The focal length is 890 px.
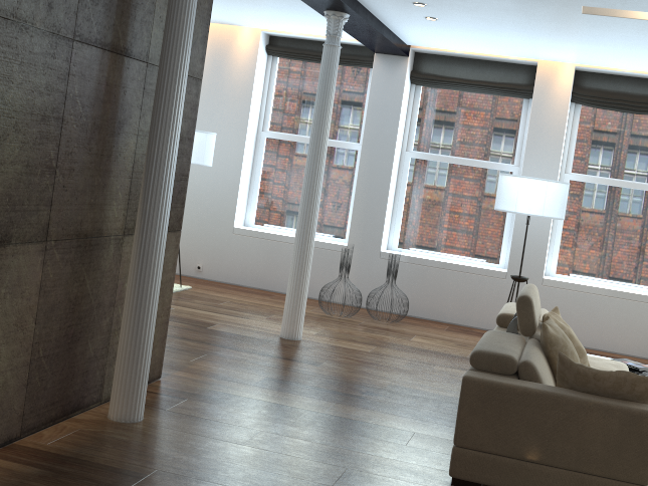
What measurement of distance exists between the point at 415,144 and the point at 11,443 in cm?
667

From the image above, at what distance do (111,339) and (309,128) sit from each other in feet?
19.0

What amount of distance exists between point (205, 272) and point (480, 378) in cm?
646

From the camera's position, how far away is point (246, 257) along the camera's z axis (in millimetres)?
10554

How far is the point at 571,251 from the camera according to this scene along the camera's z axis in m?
9.83

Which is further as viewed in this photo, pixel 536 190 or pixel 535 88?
pixel 535 88

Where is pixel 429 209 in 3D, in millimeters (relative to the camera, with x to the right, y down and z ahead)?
(1222, -390, 10256)

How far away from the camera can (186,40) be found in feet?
16.2

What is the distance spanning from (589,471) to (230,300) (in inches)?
218

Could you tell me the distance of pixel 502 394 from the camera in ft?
15.1

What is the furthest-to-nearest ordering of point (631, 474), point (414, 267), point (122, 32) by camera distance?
point (414, 267)
point (122, 32)
point (631, 474)

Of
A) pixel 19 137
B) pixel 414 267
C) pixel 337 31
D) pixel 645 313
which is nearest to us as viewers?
pixel 19 137

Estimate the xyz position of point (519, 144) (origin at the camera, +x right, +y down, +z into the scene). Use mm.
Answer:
(2223, -1122, 9959)

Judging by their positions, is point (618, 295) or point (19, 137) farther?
point (618, 295)

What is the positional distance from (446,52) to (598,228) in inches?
102

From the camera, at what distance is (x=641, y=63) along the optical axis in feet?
28.1

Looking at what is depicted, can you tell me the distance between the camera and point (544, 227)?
9579 millimetres

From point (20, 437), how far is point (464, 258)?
643 cm

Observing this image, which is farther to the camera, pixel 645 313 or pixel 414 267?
pixel 414 267

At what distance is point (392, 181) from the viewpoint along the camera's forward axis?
33.1 ft

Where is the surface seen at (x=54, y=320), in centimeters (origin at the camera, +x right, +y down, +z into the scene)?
(-138, 40, 471)

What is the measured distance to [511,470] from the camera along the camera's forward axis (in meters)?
4.60

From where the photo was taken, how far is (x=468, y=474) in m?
4.67
